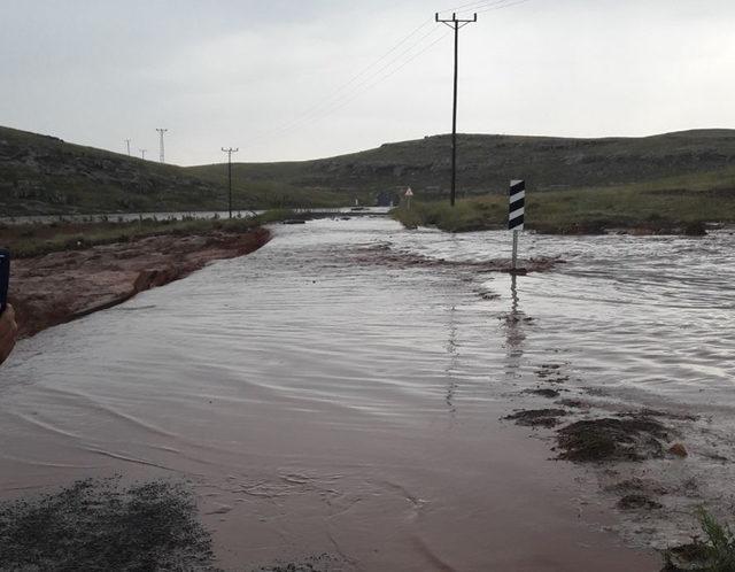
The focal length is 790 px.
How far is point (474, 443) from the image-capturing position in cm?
504

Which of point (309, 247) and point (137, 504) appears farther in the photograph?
point (309, 247)

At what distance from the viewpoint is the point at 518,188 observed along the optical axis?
50.7ft

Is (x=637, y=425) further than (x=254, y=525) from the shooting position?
Yes

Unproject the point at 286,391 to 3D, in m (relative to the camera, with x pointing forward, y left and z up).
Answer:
(6.57, 0.68, -0.88)

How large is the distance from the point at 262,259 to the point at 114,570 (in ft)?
57.7

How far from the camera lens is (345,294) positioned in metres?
12.9

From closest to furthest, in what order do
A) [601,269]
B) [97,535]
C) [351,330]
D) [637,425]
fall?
[97,535] → [637,425] → [351,330] → [601,269]

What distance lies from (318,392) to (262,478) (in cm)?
198

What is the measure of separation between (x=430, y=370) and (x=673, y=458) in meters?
2.86

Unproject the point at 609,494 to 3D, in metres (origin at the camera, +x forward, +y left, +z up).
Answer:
(4.06, -1.25, -1.08)

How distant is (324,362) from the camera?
25.1ft

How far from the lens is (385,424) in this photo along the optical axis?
5.55m

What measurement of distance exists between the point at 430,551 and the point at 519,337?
17.1 ft

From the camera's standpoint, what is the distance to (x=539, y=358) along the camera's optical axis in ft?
24.5

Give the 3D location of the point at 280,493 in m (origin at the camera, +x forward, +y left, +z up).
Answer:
(4.34, 0.48, -1.14)

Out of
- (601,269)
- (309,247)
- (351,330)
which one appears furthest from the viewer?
(309,247)

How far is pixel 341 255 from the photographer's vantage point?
2130 centimetres

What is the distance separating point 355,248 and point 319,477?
63.2 ft

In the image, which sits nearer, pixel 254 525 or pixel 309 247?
pixel 254 525

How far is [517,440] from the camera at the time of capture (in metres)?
5.07

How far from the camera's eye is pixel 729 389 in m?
6.00

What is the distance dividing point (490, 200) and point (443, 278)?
32.9 m
